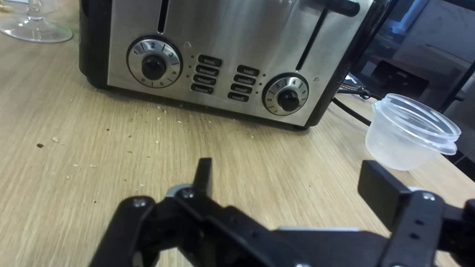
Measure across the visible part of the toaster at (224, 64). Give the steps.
Physical size ~ 27.8 cm
Endpoints: (79, 64), (351, 64)
Apparent size = 351 - 79 = 272 px
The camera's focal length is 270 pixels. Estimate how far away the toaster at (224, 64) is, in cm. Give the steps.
Distance = focal length * physical size / apparent size = 270 * 27.8 / 272 = 27.6 cm
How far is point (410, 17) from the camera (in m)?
2.206
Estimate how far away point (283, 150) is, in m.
0.302
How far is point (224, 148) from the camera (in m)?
0.272
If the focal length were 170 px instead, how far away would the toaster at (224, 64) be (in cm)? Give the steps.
Distance = focal length * physical size / apparent size = 170 * 27.8 / 272 = 17.4 cm
